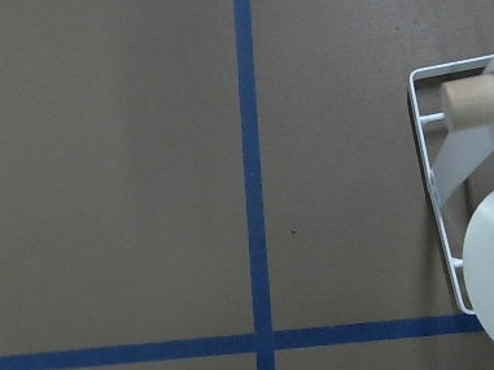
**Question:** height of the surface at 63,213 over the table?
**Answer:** Measured up from the table, the surface at 63,213 is at 0.0 inches.

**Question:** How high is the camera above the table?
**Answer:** The camera is 12.9 inches above the table.

